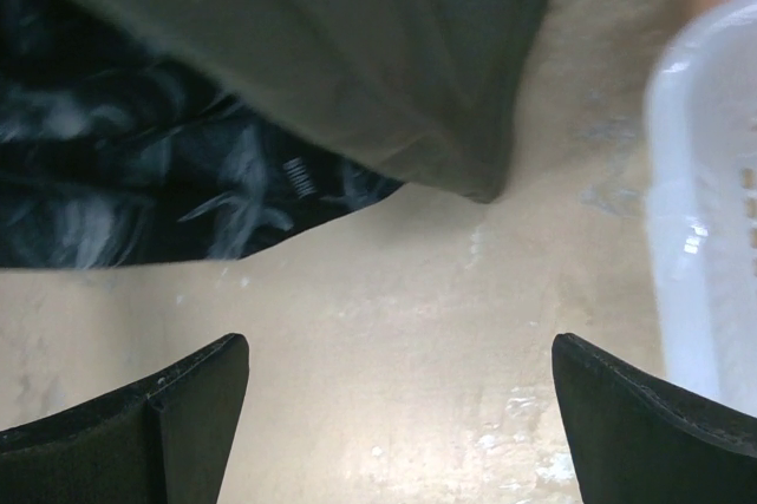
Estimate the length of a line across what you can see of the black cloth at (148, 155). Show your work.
Real size ≈ 9.8 cm
Opposite edges: (148, 45), (148, 262)
Size in the image = 262 − 45 = 217 px
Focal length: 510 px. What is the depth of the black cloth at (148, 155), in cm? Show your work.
Distance from the camera = focal length × real size ÷ size in the image = 510 × 9.8 ÷ 217 = 23.0 cm
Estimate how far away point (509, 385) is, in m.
0.323
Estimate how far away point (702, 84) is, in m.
0.191
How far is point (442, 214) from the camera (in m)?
0.336
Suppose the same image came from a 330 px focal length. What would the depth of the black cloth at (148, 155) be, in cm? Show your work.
Distance from the camera = focal length × real size ÷ size in the image = 330 × 9.8 ÷ 217 = 14.9 cm
